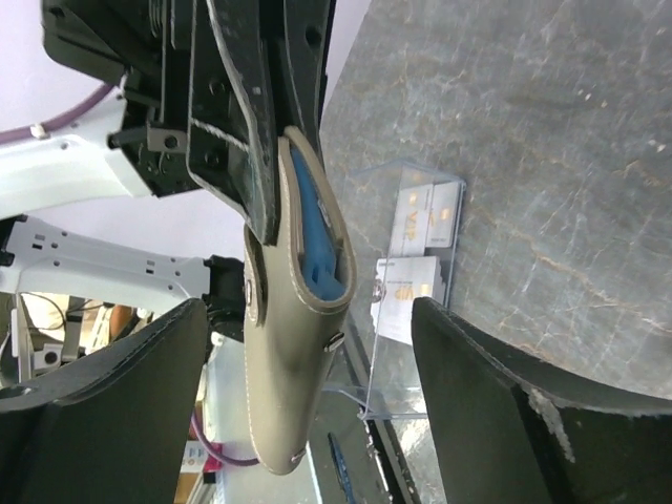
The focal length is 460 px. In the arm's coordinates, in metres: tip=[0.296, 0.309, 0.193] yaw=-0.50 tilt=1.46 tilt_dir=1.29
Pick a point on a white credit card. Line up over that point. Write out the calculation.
White credit card: pixel (446, 191)
Going straight down, the gripper lands at: (638, 358)
Error right in the picture ≈ -0.104 m
Error up in the picture ≈ 0.157 m
Picture right, in the arm's axes = (cos(yaw), sin(yaw)) = (cos(-0.50), sin(-0.50)) = (0.878, -0.479)
Picture up, in the arm's axes = (-sin(yaw), cos(yaw)) = (0.479, 0.878)
Move = error right × picture right + error up × picture up = -0.104 × (0.878, -0.479) + 0.157 × (0.479, 0.878) = (-0.016, 0.188) m
Target = tip + move = (0.296, 0.309) + (-0.016, 0.188) = (0.280, 0.497) m
Distance to move = √((-0.016)² + 0.188²) = 0.189 m
Lined up to begin with (within 0.02 m)? 0.189 ≥ 0.02, so no
